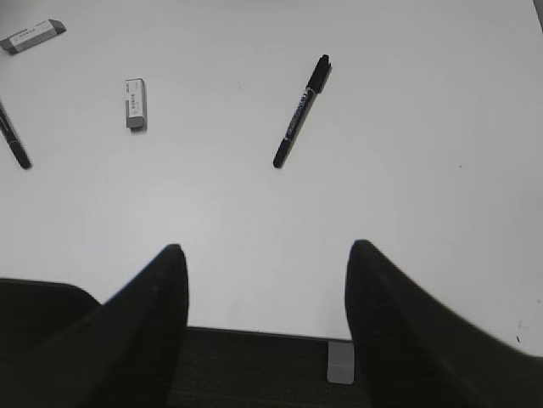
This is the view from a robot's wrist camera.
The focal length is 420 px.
The eraser at column 135, row 104 left of the gripper?
Yes.
What left-right shift would put the TCP in line with the pen at column 303, row 110 (m)? Answer in a sentence.
It comes to 0.037 meters right.
How far past the fingertips, in the pointing direction, is the eraser at column 135, row 104 (m)? Tell me briefly.
0.290 meters along the approach axis.
How far forward until the jaws are level with the pen at column 303, row 110 (m)? Answer in a sentence.
That'd be 0.283 meters.
